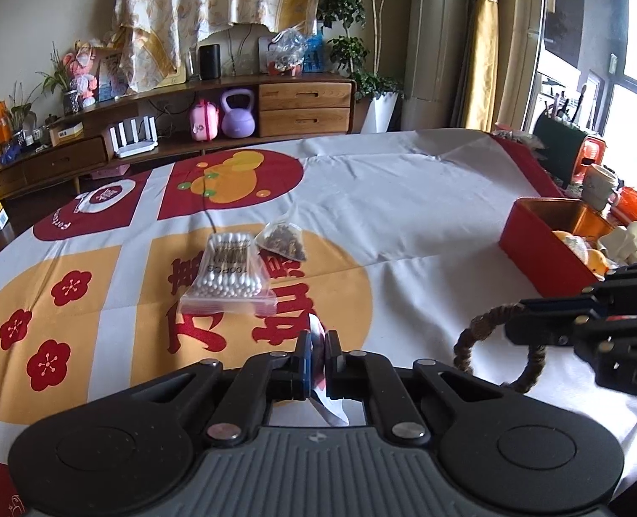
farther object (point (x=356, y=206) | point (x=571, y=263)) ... point (x=356, y=206)
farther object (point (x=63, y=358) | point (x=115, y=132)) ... point (x=115, y=132)
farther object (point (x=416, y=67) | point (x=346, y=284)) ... point (x=416, y=67)
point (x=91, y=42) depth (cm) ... 105
